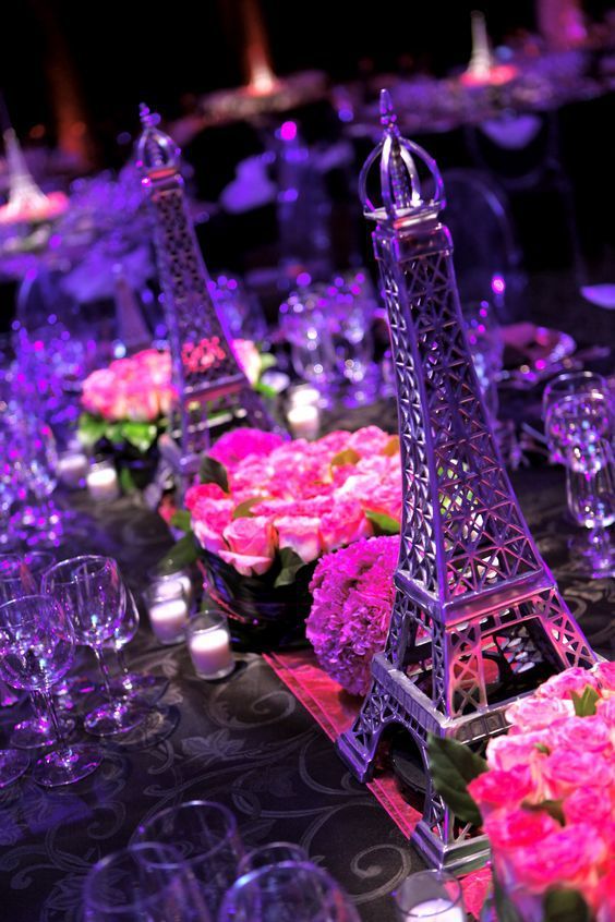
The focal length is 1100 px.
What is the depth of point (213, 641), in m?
2.270
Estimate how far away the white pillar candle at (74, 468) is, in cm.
356.2
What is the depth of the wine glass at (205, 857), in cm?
122.7
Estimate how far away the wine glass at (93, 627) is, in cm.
212.7
